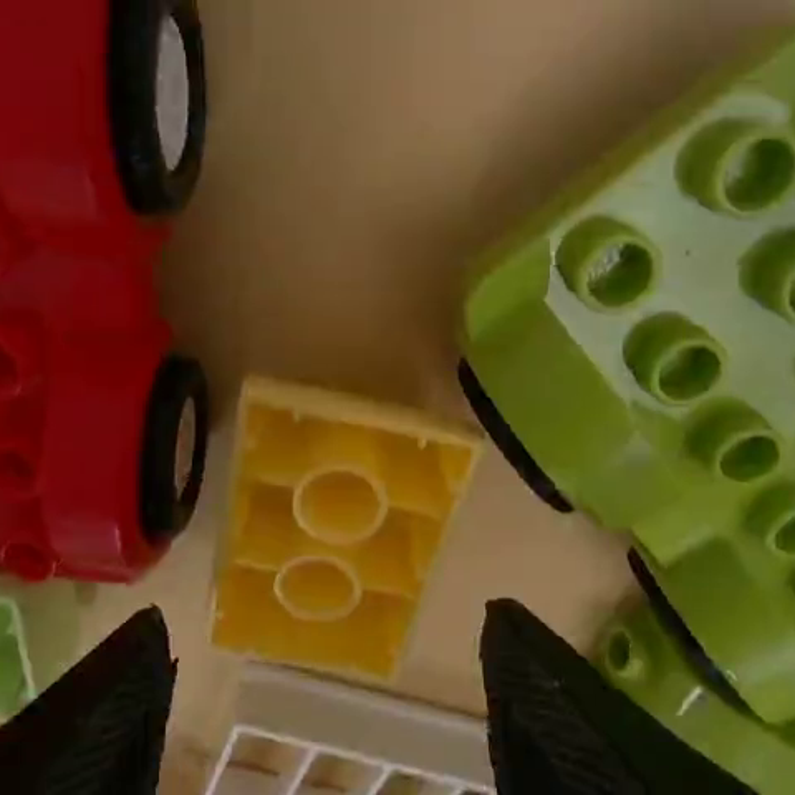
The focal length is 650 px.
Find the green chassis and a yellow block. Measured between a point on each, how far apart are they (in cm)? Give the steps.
Green chassis: pixel (560, 381), depth ≈ 7.6 cm
Yellow block: pixel (320, 549), depth ≈ 9.5 cm
Offset in the image plane ≈ 3.7 cm
Depth offset = 9.5 - 7.6 = 1.9 cm
Straight-line distance = √(offset in the image plane² + depth offset²) = √(3.7² + 1.9²) = 4.2 cm
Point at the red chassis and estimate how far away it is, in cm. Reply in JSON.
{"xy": [32, 166], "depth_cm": 6.6}
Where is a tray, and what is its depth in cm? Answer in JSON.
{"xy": [328, 232], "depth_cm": 9.6}
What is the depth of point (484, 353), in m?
0.080
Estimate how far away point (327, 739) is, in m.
0.129
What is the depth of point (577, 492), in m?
0.077
